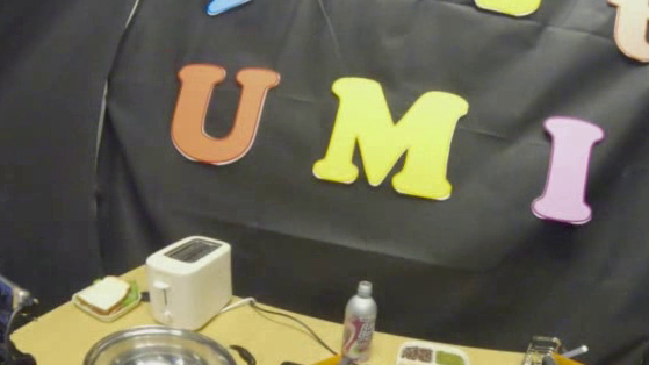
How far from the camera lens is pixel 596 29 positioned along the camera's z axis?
31.07 inches

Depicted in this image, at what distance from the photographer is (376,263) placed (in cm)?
92.3

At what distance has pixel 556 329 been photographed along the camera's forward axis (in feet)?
2.59

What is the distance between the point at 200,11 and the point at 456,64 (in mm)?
818

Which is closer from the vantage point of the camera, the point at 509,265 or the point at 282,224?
the point at 509,265

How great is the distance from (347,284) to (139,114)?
865mm

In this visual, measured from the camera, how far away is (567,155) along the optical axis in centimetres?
79.8

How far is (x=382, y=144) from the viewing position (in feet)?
3.06

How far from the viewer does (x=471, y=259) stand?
0.86 m

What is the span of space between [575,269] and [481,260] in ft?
0.85

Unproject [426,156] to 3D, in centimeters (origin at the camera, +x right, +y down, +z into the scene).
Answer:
(25.0, -7.5, 90.6)

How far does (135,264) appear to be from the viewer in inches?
42.84

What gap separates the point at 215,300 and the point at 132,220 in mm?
485

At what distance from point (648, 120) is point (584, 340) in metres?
0.74

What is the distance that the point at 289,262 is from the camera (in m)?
0.98

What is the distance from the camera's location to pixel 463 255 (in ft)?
2.85

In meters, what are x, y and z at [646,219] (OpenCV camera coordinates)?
(0.838, 0.093, 0.724)

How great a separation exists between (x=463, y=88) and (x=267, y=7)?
62.7 cm

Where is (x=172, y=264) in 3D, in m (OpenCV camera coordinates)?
(-0.330, 0.176, 0.728)
